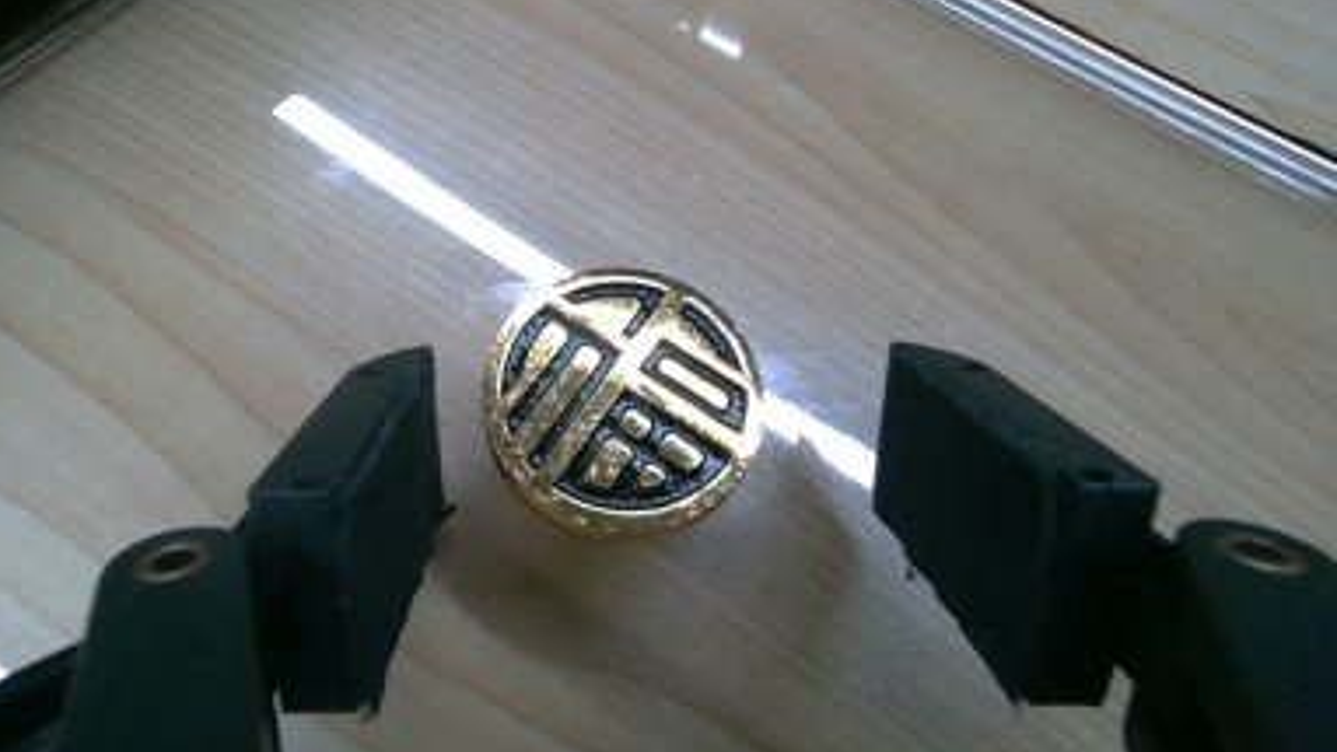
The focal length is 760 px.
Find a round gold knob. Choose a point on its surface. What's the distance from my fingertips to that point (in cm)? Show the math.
Where the fingertips would meet: at (653, 386), depth ≈ 11.2 cm
Round gold knob: at (624, 400), depth ≈ 11.2 cm
Ahead = object depth - fingertip depth = 11.2 - 11.2 = 0.0 cm
Right of the fingertips ≈ -0.4 cm
Down from the fingertips ≈ 0.2 cm
Total distance = √(ahead² + right² + down²) = √(0.0² + (-0.4)² + 0.2²) = 0.4 cm
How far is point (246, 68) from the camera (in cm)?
14.1
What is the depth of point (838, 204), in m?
0.14
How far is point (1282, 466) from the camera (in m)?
0.12
